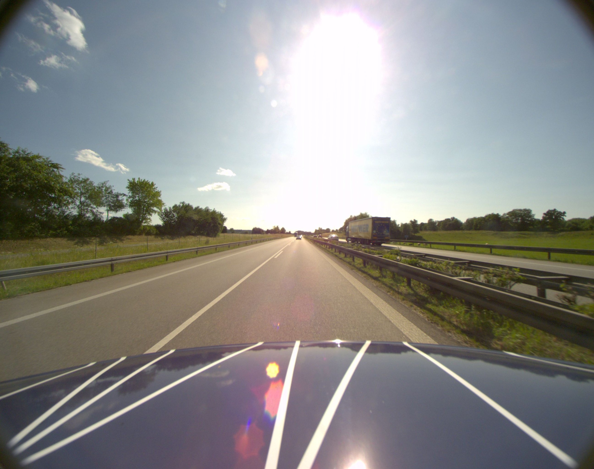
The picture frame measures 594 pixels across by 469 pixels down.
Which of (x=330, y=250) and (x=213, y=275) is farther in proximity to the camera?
(x=330, y=250)

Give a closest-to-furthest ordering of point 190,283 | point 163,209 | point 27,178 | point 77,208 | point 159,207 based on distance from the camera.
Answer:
1. point 190,283
2. point 27,178
3. point 77,208
4. point 159,207
5. point 163,209

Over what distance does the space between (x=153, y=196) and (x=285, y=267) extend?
4571 centimetres

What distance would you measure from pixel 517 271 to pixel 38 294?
18393mm

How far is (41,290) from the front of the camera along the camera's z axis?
6.81m

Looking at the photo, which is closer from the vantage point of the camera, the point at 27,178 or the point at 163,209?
the point at 27,178

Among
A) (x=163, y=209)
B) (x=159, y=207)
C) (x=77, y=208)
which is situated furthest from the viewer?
(x=163, y=209)

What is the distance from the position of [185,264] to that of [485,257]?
70.1 ft

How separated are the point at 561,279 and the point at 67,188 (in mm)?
46687

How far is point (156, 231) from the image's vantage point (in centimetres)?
5017

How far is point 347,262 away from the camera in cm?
1191

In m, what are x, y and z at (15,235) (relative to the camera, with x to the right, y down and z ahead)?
(-33.57, -0.19, 24.78)

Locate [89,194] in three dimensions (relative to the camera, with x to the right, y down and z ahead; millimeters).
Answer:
(-33187, -6797, 33251)

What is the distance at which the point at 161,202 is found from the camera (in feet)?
147

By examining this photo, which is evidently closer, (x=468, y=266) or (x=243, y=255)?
(x=468, y=266)

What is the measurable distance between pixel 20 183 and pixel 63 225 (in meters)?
6.86

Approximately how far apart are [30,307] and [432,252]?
2471 centimetres

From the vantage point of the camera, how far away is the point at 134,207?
42210 mm

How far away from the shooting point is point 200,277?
8.64 metres

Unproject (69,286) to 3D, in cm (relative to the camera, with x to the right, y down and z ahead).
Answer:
(-830, 180, 756)

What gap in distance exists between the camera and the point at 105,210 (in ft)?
127

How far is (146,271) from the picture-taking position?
11.0 metres

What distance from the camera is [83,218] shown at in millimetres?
32495
